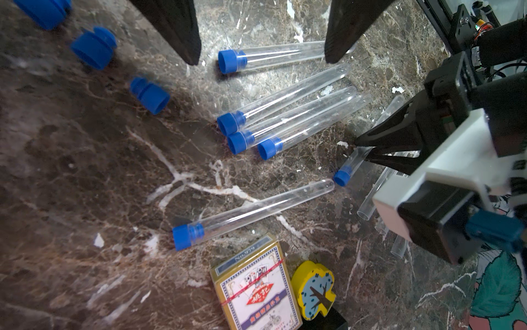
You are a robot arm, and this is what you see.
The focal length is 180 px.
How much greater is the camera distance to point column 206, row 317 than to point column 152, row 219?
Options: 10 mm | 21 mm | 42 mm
21 mm

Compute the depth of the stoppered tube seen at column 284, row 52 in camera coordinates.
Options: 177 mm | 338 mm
177 mm

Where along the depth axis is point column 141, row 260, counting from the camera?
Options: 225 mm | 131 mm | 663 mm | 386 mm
131 mm

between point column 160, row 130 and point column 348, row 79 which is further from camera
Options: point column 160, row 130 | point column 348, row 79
point column 348, row 79

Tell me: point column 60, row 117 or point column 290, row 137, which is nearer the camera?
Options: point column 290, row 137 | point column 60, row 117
point column 60, row 117

